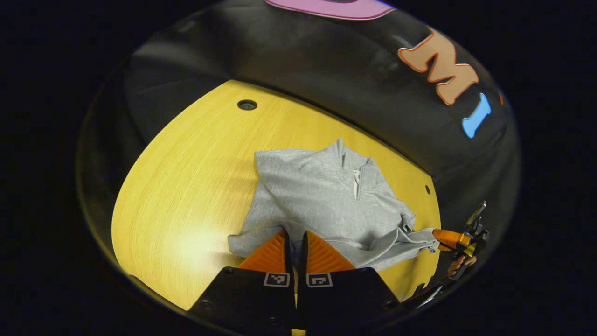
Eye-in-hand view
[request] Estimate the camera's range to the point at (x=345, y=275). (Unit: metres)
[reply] 0.062
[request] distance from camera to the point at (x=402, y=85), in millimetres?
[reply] 262
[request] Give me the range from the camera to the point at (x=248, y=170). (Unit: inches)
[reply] 10.1
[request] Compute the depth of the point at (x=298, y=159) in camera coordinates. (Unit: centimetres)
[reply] 29.2
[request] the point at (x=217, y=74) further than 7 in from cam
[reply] yes
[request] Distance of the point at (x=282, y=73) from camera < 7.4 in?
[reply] no
